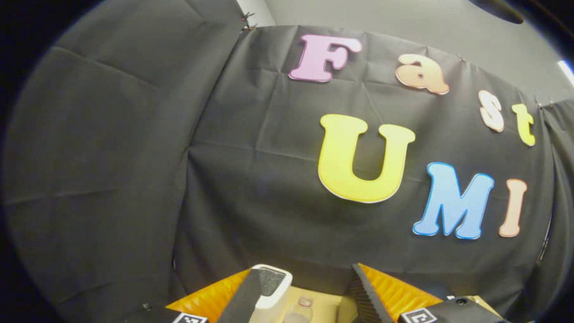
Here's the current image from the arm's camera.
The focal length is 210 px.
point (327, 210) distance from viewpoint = 0.68 m
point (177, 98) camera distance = 0.65 m
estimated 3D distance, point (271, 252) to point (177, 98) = 0.76 m
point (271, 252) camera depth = 0.71 m
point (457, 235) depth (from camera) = 0.54 m
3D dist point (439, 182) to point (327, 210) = 0.46 m
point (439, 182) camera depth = 0.60 m
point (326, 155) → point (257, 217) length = 0.36 m
